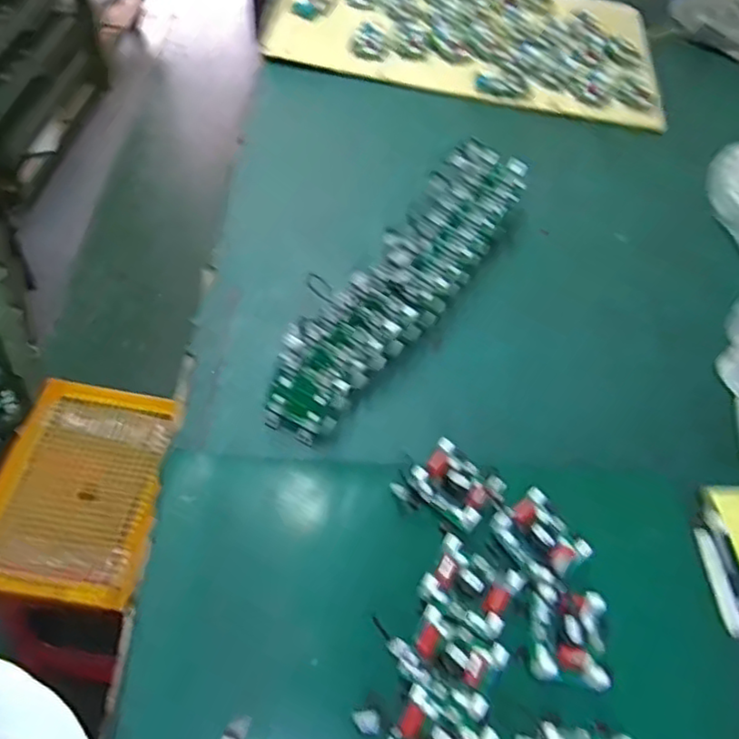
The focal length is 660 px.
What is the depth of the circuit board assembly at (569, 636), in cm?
69.7
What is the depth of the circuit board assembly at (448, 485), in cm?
77.3
